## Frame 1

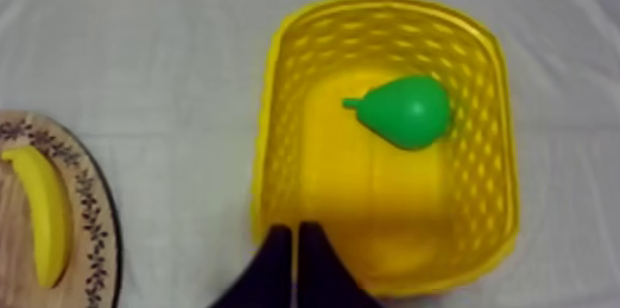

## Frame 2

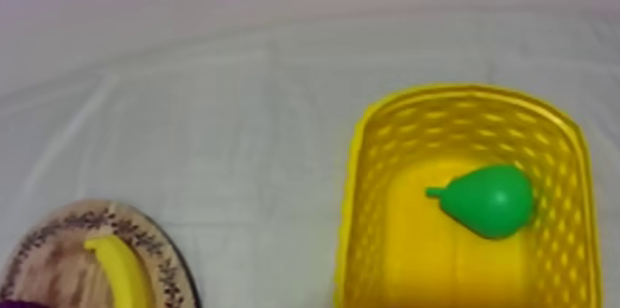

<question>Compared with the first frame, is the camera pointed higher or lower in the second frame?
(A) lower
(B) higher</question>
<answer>B</answer>
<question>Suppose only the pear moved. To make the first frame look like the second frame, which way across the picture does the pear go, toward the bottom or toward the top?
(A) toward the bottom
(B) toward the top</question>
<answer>A</answer>
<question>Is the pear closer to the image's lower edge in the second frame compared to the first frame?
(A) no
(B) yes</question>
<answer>B</answer>
